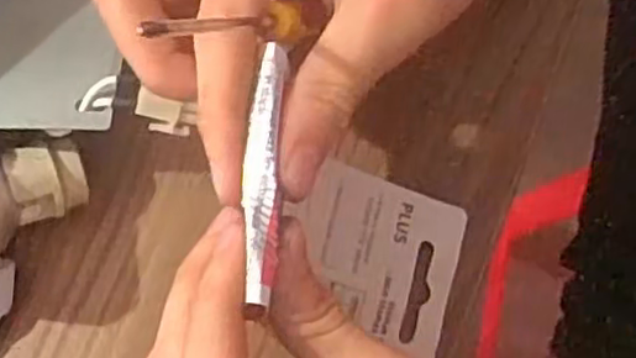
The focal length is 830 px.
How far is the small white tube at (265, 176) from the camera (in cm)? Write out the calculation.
Endpoints: (269, 41), (256, 309)
Real size ~ 7.1 cm
Size in pixels = sqrt((269 - 256)**2 + (309 - 41)**2) = 268 px
Depth = focal length * real size / size in pixels = 830 * 7.1 / 268 = 22.0 cm
